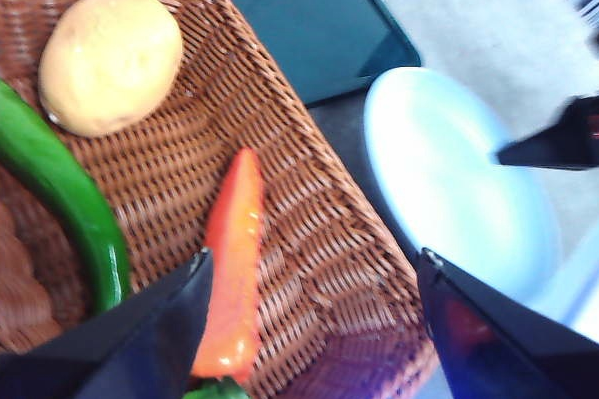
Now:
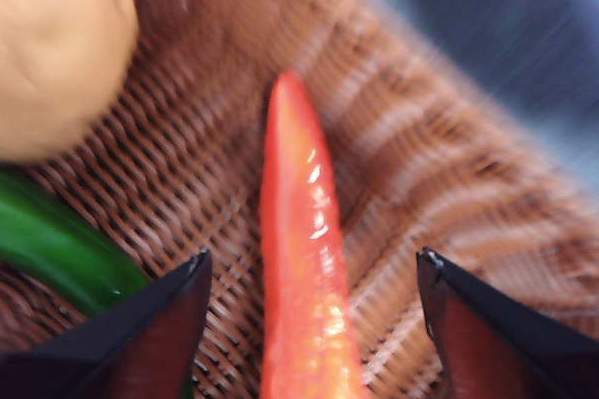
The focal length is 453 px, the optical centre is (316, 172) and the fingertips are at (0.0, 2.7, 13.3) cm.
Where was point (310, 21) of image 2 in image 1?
[279, 117]
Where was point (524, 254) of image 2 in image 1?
[361, 292]
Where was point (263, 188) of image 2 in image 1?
[215, 210]
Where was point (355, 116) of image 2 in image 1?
[287, 181]
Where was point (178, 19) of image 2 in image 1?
[186, 99]
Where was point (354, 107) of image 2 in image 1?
[288, 175]
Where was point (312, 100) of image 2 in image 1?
[261, 167]
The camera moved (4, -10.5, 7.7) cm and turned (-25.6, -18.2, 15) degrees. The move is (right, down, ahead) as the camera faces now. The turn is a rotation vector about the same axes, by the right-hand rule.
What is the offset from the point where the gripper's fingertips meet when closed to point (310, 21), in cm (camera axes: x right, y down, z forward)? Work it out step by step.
Same point in image 1: (279, 117)
Lens distortion: small
Corrected for the turn = (279, 117) rotated by (25.6, 18.2, -15) degrees = (386, -126)
Shift in y = -126 - 21 = -147 px
Pixels from centre = -126 - 172 = -298 px
Depth = (focal length * move down - pixels from centre * move ahead) / shift = (453 * (-10.5) - (-298) * 7.7) / (-147) = (-4756.5 - (-2294.6)) / (-147) = -2461.9 / (-147) = 16.7 cm
Right of the camera = (x - centre x) * depth / focal length = (310 - 316) * 16.7 / 453 = -0.2 cm
Down from the camera = (y - centre y) * depth / focal length = (21 - 172) * 16.7 / 453 = -5.6 cm
From the fingertips = (right, down, depth) - fingertips = (-0.2, -5.6, 16.7) - (0.0, 2.7, 13.3) = (-0.2, -8.3, 3.4) cm
Would the fingertips close on that exact spot? no
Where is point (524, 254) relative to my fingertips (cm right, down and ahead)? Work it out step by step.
Same point in image 1: (361, 292)
Lens distortion: small
Corrected for the turn = (361, 292) rotated by (25.6, 18.2, -15) degrees = (521, 50)
Shift in y = 50 - 254 = -204 px
Pixels from centre = 50 - 172 = -122 px
Depth = (focal length * move down - pixels from centre * move ahead) / shift = (453 * (-10.5) - (-122) * 7.7) / (-204) = (-4756.5 - (-939.4)) / (-204) = -3817.1 / (-204) = 18.7 cm
Right of the camera = (x - centre x) * depth / focal length = (524 - 316) * 18.7 / 453 = 8.6 cm
Down from the camera = (y - centre y) * depth / focal length = (254 - 172) * 18.7 / 453 = 3.4 cm
From the fingertips = (right, down, depth) - fingertips = (8.6, 3.4, 18.7) - (0.0, 2.7, 13.3) = (8.6, 0.7, 5.4) cm
Would the fingertips close on that exact spot? no
